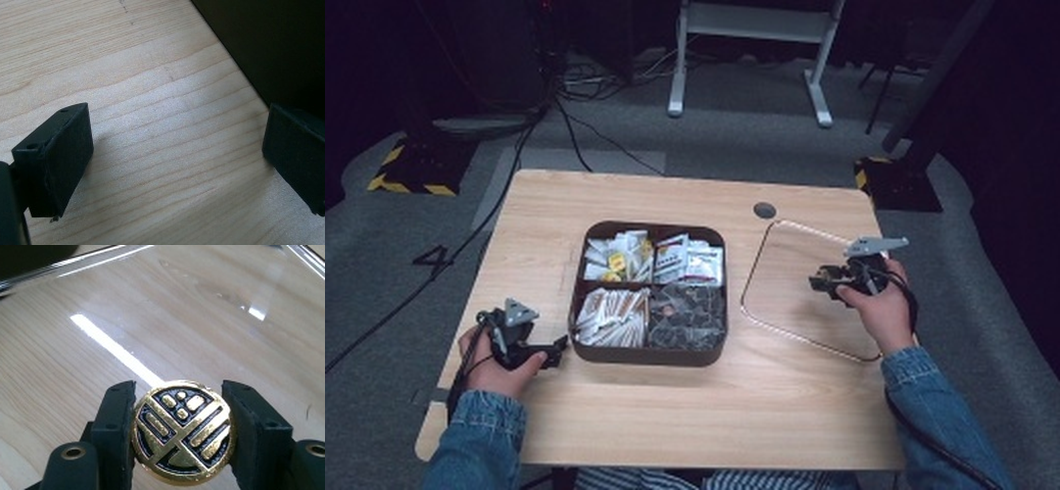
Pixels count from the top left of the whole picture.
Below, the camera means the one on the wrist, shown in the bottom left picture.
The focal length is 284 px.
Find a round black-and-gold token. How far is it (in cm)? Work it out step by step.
Location: (182, 430)
Endpoints: (183, 380), (183, 483)
Span in pixels = 483 - 380 = 103 px
Physical span: about 3.3 cm
Distance = focal length * physical span / span in pixels = 284 * 3.3 / 103 = 9.1 cm
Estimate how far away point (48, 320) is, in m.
0.200
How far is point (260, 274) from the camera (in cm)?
22.4
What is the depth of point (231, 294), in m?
0.213
